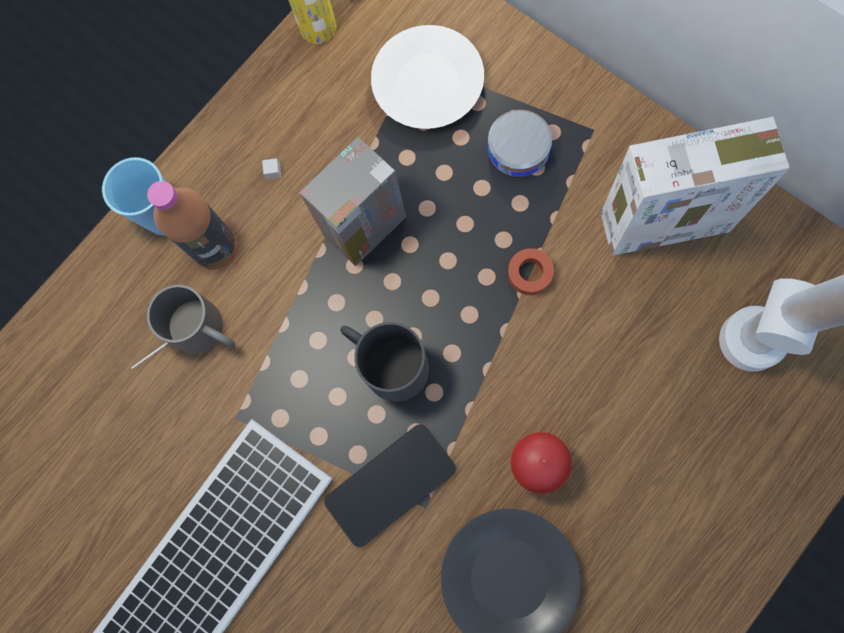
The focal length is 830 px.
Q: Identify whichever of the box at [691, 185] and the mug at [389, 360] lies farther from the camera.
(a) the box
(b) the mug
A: (b) the mug
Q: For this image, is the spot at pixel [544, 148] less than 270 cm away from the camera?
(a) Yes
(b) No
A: (a) Yes
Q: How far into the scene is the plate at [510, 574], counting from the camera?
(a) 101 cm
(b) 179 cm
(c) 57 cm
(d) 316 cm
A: (a) 101 cm
